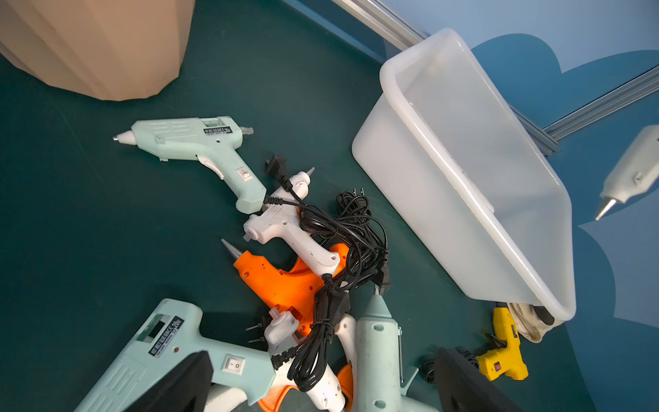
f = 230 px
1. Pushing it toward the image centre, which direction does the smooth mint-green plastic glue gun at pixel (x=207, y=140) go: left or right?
right
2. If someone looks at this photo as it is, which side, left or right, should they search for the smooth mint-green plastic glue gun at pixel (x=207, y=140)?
left
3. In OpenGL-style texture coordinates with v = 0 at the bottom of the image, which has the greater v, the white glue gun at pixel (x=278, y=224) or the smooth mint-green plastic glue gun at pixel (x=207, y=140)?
the smooth mint-green plastic glue gun
